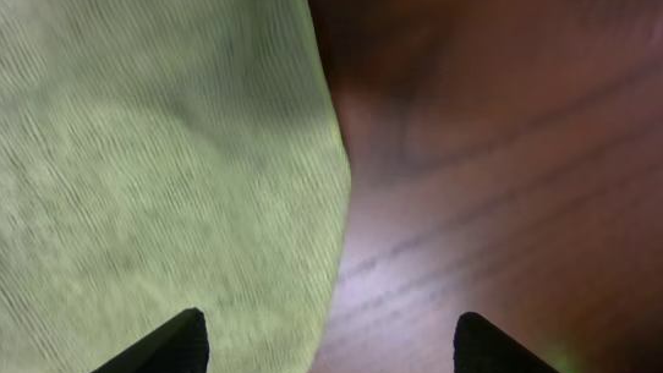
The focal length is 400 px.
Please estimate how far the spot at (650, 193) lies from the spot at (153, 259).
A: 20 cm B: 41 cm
A

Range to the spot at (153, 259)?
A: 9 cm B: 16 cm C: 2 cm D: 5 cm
B

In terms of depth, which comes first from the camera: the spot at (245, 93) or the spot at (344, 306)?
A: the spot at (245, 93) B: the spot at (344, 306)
A

